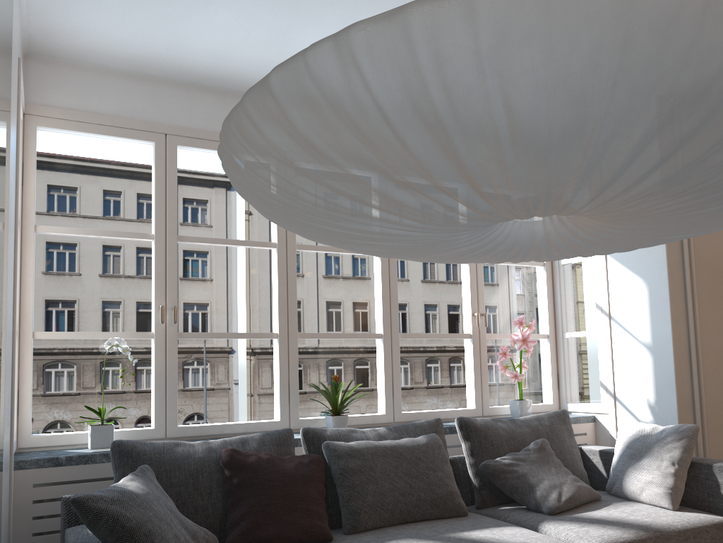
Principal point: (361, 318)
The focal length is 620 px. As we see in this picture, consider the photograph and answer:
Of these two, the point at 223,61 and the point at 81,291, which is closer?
the point at 223,61

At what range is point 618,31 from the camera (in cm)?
80

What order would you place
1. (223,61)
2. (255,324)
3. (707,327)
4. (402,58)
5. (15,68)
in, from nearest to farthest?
1. (402,58)
2. (15,68)
3. (223,61)
4. (707,327)
5. (255,324)

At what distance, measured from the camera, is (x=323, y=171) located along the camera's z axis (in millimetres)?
1138

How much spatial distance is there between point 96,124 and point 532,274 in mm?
57575

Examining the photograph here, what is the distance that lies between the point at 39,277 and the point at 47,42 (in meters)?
58.4

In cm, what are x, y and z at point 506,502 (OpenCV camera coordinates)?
(77, 97, 330)

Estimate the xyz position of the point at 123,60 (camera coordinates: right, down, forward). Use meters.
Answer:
(-1.24, -1.34, 3.24)

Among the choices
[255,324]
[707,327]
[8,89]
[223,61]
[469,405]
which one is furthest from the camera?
[255,324]

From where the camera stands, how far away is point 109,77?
3.32 m

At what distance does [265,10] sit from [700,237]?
2934 millimetres

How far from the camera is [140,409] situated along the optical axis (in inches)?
2165

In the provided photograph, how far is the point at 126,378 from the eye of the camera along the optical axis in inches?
2175

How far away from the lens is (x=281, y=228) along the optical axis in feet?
12.1

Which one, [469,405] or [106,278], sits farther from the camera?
[106,278]

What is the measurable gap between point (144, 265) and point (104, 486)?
5686cm

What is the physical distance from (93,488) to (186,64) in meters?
2.18

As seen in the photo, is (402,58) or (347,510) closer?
(402,58)

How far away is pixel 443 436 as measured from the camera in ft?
11.0

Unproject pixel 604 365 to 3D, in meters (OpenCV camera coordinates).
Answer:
(1.62, 0.32, 4.17)

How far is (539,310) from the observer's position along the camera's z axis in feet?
104

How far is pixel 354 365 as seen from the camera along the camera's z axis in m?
53.3

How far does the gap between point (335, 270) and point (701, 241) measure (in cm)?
5084
